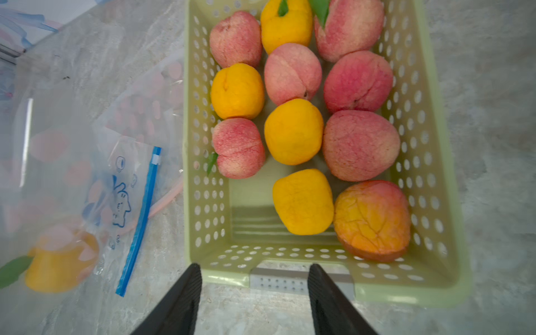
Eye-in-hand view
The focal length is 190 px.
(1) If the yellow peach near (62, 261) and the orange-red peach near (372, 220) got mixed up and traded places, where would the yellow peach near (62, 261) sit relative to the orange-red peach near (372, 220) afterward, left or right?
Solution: right
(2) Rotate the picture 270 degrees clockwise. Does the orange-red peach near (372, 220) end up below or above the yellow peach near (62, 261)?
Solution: above
